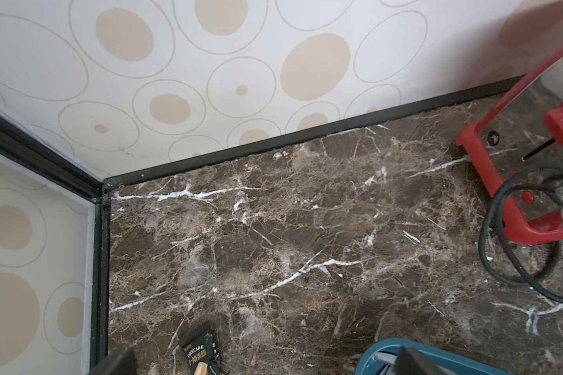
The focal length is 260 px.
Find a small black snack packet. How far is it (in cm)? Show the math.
Pixel: (200, 348)
Edges: (189, 367), (219, 357)
Size in the image = sqrt((219 - 189)^2 + (367 - 357)^2) = 32 px
Actual size: about 4.0 cm
Distance = focal length * actual size / size in the image = 260 * 4.0 / 32 = 32.5 cm
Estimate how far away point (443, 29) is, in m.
0.374
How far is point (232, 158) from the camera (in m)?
0.484
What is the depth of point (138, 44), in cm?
30.7
